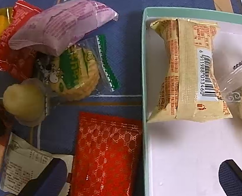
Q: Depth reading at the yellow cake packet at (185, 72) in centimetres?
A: Roughly 12.0 cm.
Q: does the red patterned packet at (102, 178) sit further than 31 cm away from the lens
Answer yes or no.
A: No.
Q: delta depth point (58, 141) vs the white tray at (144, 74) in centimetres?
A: Roughly 2.3 cm.
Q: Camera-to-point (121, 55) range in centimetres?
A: Roughly 17.6 cm.
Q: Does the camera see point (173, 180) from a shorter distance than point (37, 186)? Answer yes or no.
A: No.
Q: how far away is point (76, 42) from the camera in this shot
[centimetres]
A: Roughly 16.7 cm.
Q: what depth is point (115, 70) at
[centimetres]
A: Roughly 17.3 cm.
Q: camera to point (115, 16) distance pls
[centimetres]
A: Roughly 18.2 cm.
